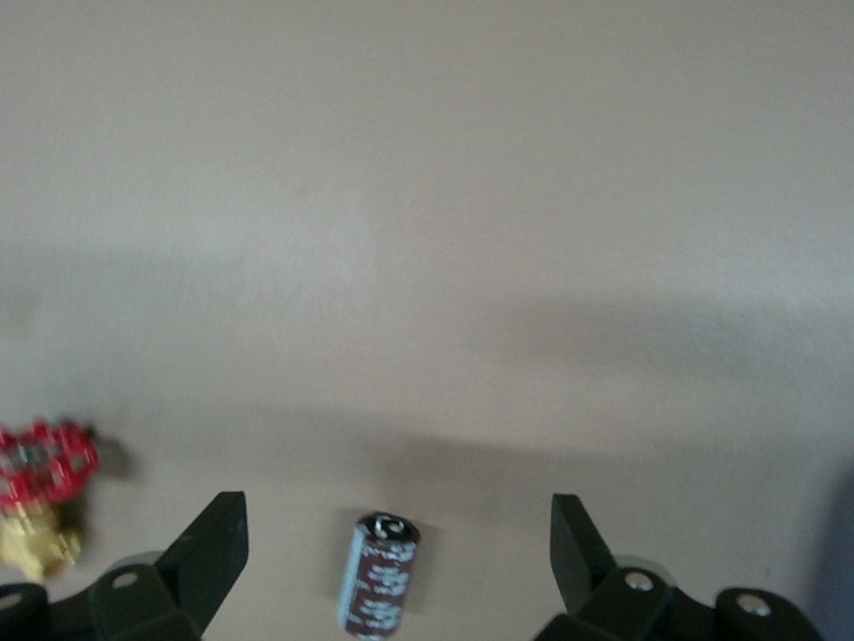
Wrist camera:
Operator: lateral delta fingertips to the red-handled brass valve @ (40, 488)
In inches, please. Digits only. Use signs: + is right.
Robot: -6.5
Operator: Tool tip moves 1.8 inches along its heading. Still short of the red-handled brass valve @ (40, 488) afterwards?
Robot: Yes.
